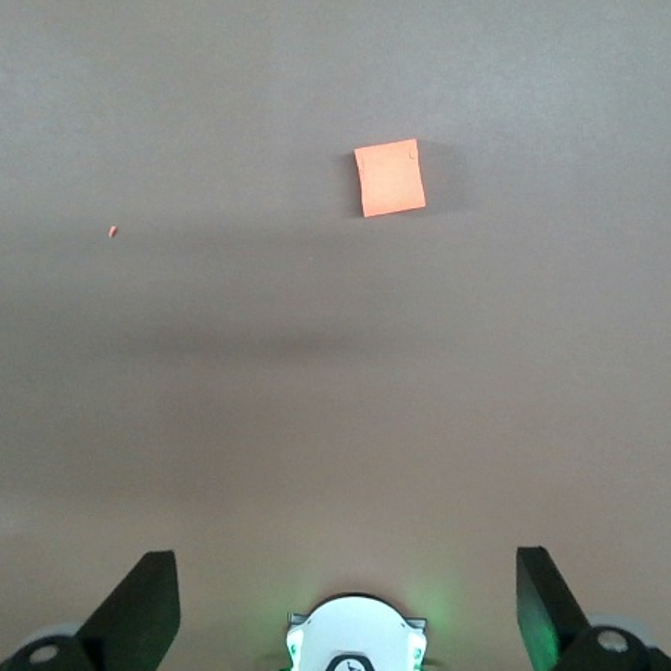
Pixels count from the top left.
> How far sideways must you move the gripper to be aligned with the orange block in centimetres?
1.9 cm right
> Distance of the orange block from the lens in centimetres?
54.0 cm
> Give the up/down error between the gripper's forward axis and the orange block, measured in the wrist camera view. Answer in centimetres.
17.4 cm up
